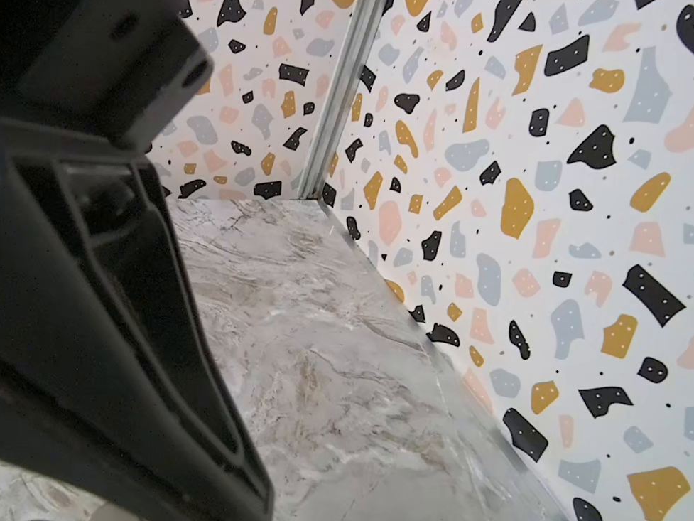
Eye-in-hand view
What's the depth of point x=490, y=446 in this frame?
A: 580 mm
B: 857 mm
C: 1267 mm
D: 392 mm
A
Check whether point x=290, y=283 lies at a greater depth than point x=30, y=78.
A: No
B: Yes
B
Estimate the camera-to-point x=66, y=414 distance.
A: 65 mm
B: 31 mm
A
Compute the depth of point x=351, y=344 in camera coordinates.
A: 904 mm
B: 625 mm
B
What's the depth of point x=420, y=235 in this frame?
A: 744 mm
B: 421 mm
A
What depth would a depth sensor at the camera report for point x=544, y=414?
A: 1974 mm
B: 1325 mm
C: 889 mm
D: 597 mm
D
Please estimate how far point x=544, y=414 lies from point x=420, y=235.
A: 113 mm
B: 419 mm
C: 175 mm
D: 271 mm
D
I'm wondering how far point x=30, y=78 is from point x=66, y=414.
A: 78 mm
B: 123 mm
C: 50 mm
C
